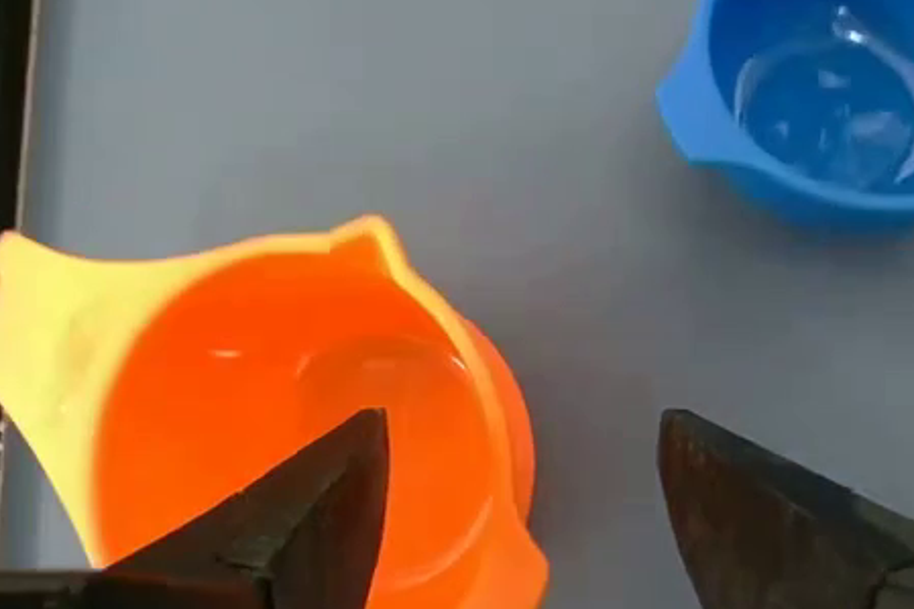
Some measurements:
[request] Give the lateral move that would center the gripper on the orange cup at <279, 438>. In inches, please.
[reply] Close to 2.0 inches to the left.
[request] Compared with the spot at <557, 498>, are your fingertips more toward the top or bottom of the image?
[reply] The fingertips are closer to the top edge than the spot at <557, 498>.
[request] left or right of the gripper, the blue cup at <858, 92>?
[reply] Going by the photo, right.
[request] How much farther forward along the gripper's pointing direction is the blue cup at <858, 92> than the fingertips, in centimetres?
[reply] Roughly 3.8 centimetres.
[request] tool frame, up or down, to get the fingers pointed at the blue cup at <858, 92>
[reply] The gripper should go up.
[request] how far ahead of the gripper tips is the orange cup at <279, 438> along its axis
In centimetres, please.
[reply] 3.2 centimetres in the pointing direction.
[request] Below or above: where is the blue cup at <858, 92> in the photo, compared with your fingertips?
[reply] The blue cup at <858, 92> appears above the fingertips in the photo.
